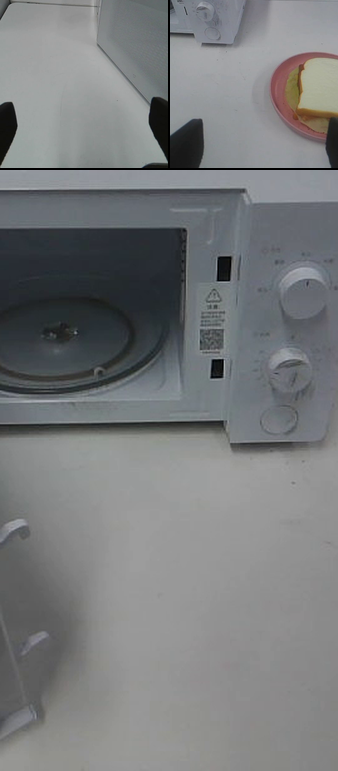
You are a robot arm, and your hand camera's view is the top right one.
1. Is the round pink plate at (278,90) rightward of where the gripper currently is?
Yes.
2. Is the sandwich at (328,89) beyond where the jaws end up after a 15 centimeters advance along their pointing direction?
Yes.
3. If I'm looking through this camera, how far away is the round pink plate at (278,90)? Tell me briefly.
Its depth is about 44.3 centimeters.
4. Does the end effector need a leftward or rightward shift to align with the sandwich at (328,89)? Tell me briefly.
Right for the sandwich at (328,89).
